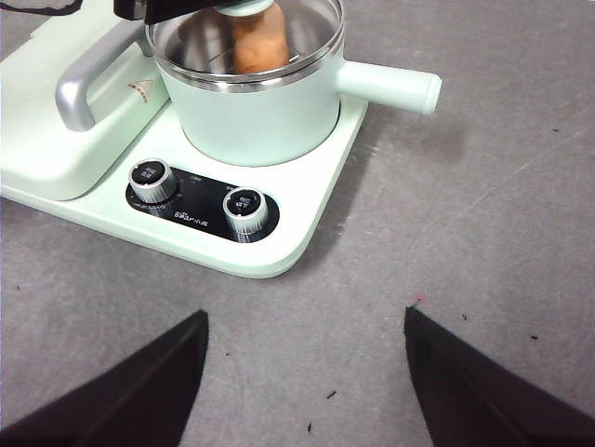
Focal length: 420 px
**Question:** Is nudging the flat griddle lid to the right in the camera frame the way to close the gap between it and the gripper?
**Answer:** yes

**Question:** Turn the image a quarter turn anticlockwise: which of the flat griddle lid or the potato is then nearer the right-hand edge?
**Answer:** the flat griddle lid

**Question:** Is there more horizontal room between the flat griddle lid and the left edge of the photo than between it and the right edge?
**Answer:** no

